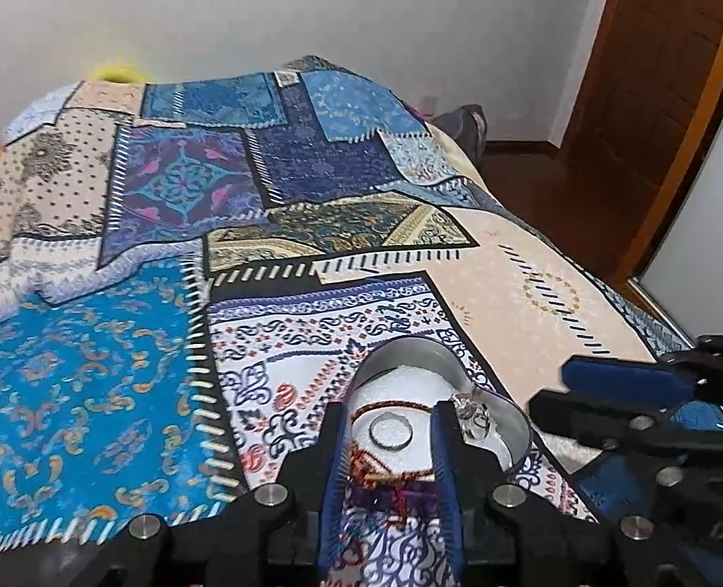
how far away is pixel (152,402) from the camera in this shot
I'd say 22.9 centimetres.
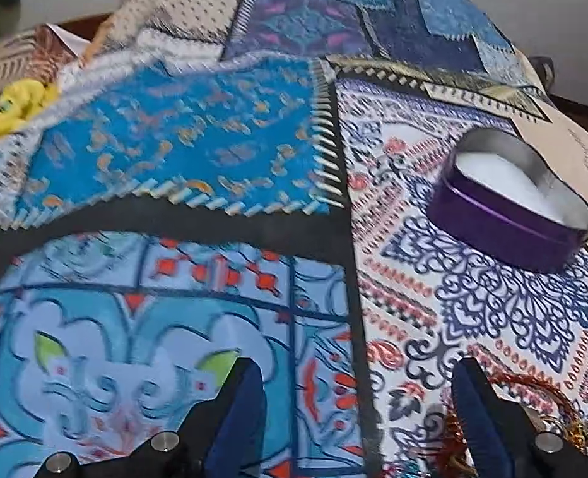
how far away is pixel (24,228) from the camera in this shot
I'd say 19.3 centimetres.
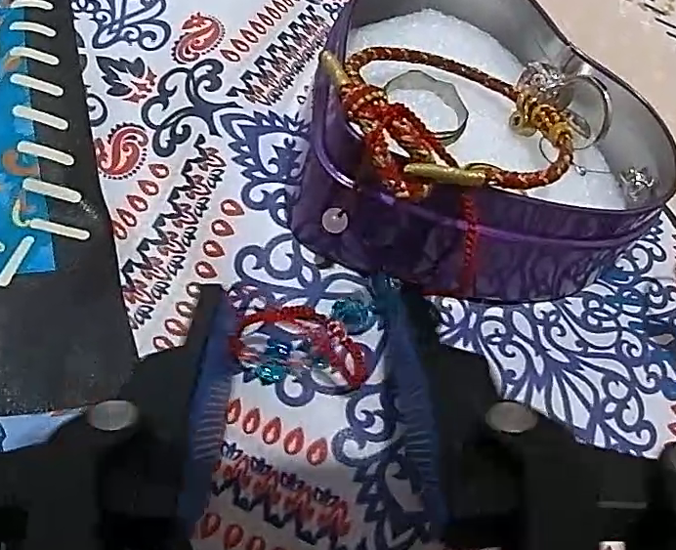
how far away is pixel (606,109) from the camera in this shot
I'd say 14.6 centimetres.
